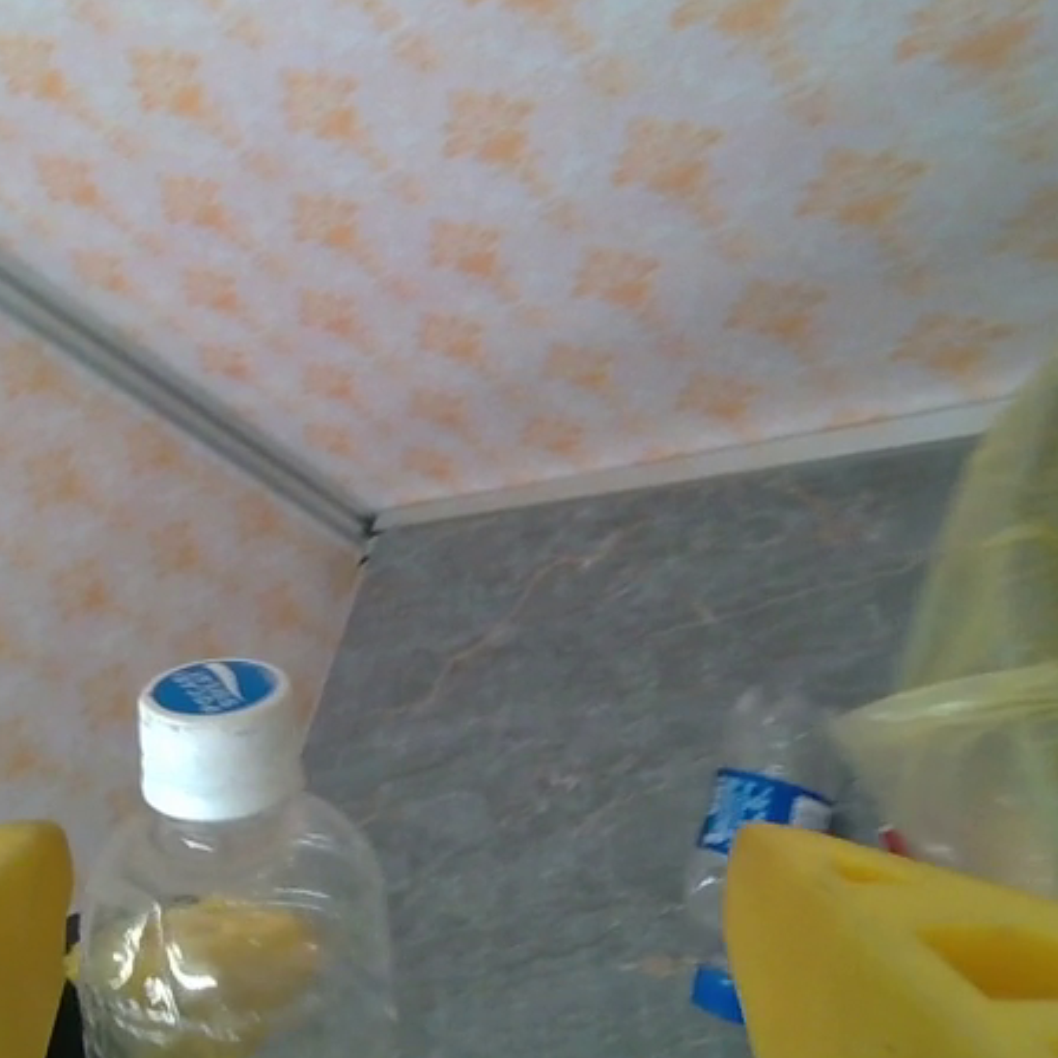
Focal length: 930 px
If the wrist camera rolled 180 degrees about its lens axis, on which side of the white cap @ [223, 728] would the blue cap @ [714, 993] appear, left or right? Answer: Left
Which way do you tap the bottle @ [232, 952], right or left in this view, to open the gap between it and the blue cap @ [714, 993]? Answer: Left
To drag a selection box from the center of the white cap @ [223, 728] to the center of the bottle @ [232, 952] in top-origin pixel coordinates, would the y displacement be negative or positive? Answer: Positive
The white cap @ [223, 728] sits toward which compass direction, east or west, if this photo was taken with the camera level and looking north? Answer: West
